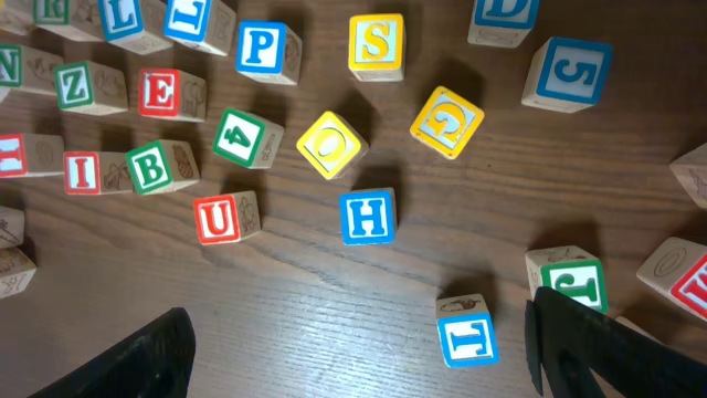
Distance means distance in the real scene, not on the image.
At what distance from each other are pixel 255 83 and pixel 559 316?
0.745 ft

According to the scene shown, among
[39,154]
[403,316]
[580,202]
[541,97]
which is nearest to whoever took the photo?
[541,97]

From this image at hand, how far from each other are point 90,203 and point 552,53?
0.339 m

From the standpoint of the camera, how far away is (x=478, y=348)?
202mm

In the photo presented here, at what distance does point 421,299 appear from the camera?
237mm

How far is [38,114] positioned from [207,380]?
25.4 centimetres

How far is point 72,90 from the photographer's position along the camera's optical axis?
0.244 metres

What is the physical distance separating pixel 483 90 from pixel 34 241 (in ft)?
1.224

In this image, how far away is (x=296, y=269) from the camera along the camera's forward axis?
254mm

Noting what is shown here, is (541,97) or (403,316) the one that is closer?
(541,97)

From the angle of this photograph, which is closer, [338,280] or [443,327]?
[443,327]

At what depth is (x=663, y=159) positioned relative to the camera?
7.91 inches

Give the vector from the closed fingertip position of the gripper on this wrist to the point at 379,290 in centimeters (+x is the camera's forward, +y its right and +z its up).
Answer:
(14.8, 2.0, -2.8)

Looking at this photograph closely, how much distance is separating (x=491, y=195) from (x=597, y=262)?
0.066m

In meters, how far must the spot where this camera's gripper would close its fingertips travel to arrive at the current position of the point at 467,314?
0.131

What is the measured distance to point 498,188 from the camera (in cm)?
22.1

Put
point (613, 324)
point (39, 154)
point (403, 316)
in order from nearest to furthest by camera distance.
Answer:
point (613, 324) → point (403, 316) → point (39, 154)

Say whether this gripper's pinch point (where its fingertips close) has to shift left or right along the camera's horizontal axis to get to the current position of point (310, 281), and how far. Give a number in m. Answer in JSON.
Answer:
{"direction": "left", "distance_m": 0.027}

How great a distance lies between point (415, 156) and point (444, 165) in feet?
0.062

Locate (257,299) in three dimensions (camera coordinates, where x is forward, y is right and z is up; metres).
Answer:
(0.262, -0.067, -0.075)

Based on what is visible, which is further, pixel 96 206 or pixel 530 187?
pixel 96 206

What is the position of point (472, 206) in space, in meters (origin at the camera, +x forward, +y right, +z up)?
(0.225, 0.077, -0.006)

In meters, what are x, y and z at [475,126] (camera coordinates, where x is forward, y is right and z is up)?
(0.192, 0.067, 0.038)

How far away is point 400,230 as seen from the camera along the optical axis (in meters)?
0.236

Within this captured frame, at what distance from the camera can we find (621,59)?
0.201 meters

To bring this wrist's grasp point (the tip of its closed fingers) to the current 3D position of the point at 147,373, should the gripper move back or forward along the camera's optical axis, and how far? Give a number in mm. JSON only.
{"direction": "back", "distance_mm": 17}

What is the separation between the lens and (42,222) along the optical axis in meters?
0.298
